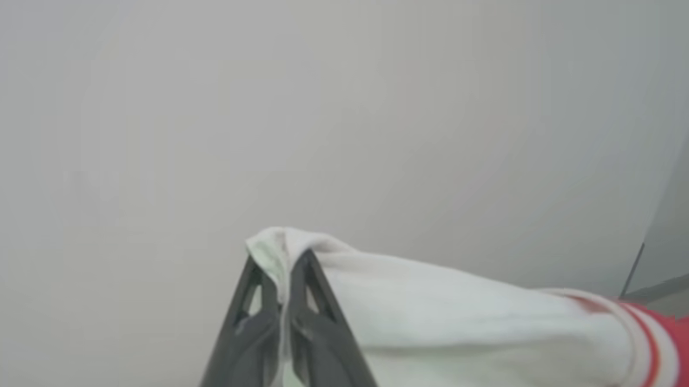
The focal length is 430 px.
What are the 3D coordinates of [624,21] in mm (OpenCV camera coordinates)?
(291, -181, 480)

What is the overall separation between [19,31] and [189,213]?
8.40 inches

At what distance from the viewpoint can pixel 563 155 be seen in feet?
1.79

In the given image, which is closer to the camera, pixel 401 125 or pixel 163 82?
pixel 163 82

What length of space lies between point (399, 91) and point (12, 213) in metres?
0.39

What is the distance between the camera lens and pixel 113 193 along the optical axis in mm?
382

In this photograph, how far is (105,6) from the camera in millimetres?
315

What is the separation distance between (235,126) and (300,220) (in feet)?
0.42

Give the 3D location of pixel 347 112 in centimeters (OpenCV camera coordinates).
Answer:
(0.3, -8.0, 42.5)

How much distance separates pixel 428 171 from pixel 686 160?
1.312ft

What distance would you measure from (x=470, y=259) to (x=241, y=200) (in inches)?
12.55

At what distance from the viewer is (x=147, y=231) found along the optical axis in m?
0.41

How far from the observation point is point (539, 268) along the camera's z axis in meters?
0.64

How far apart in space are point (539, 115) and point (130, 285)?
1.589 feet

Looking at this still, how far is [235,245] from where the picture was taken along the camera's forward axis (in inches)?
17.88

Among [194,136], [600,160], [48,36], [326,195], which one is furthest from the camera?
[600,160]

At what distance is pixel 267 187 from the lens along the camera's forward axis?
43.3 centimetres

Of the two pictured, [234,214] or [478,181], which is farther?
[478,181]

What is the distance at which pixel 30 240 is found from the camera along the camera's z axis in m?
0.37

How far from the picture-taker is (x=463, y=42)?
431 mm

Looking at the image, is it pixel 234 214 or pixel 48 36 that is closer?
pixel 48 36

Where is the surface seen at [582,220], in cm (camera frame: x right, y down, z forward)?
(31.7, 3.7, 61.8)

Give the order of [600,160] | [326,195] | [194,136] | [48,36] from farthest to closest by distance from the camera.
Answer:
[600,160], [326,195], [194,136], [48,36]
